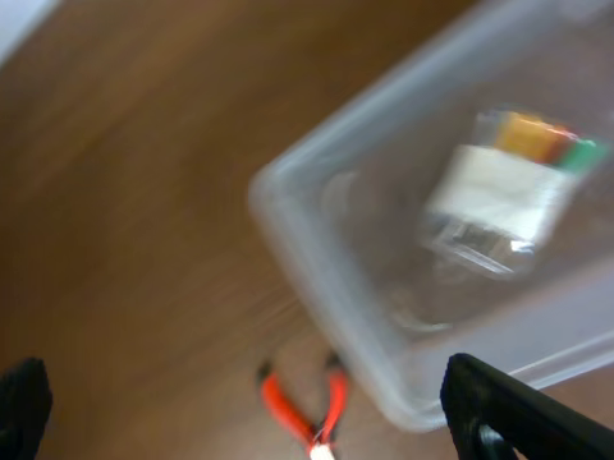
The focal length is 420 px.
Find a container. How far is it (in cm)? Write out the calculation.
Location: (550, 56)
Endpoints: (431, 41), (556, 381)
Apparent span = √((556 − 431)² + (381 − 41)²) = 362 px
True span ≈ 26.8 cm
Depth = focal length × true span / apparent span = 420 × 26.8 / 362 = 31.1 cm
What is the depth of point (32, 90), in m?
0.449
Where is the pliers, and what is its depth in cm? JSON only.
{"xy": [315, 435], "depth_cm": 36.5}
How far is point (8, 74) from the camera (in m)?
0.459
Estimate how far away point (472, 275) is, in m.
0.314
